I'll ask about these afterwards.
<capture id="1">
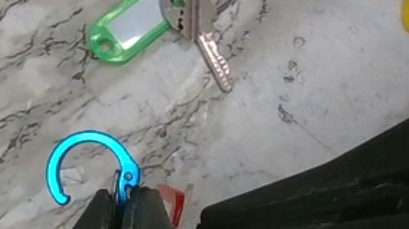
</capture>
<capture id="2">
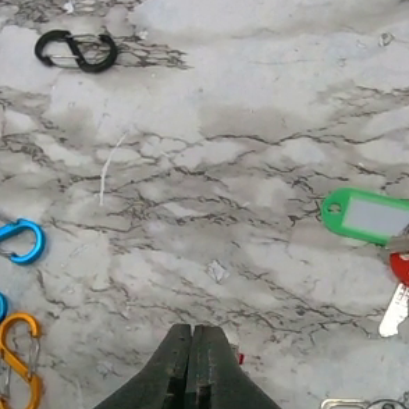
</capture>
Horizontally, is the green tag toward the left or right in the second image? right
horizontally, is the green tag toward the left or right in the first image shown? left
